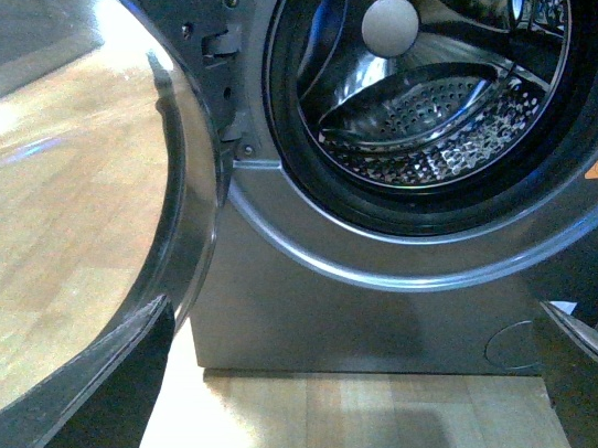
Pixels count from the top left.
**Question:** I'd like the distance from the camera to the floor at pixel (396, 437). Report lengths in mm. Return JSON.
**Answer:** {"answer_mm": 624}

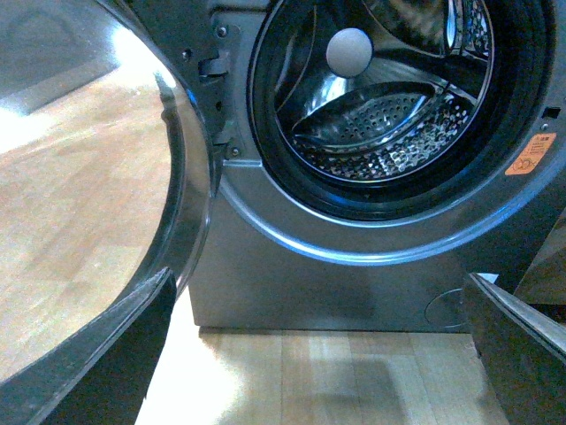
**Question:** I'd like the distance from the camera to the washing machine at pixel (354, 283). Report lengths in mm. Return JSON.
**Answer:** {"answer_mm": 624}

